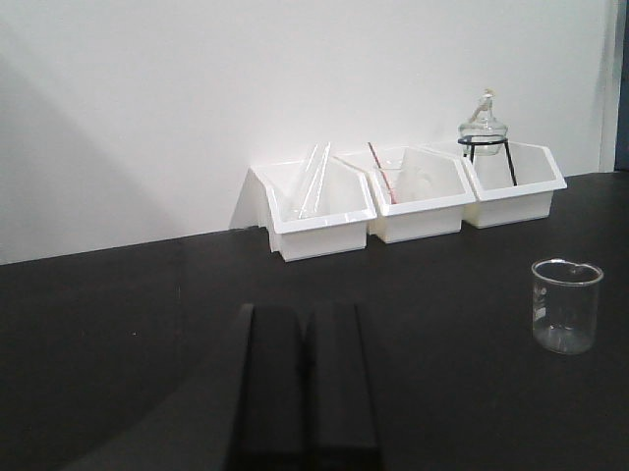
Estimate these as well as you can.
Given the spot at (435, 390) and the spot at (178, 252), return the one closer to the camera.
the spot at (435, 390)
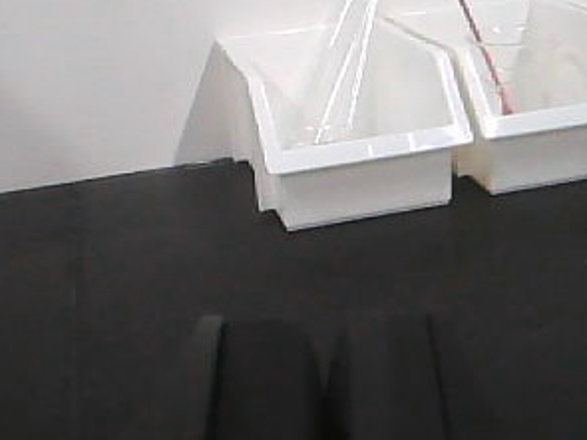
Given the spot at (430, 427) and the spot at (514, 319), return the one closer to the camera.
the spot at (430, 427)
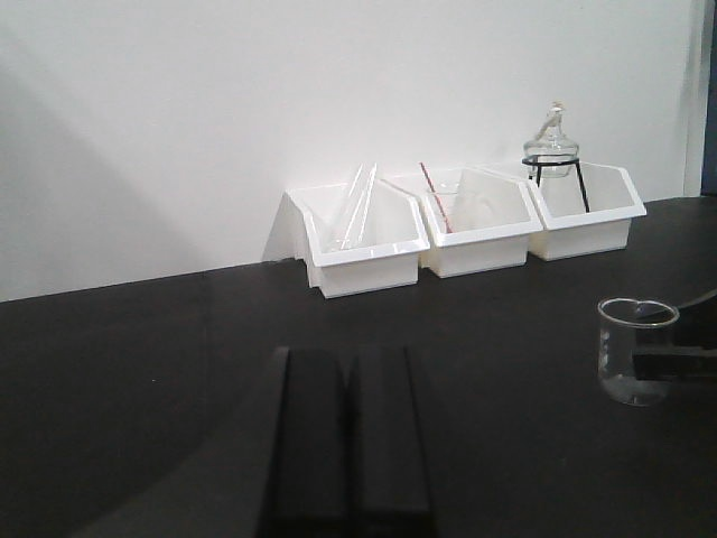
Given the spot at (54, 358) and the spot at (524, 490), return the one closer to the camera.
the spot at (524, 490)
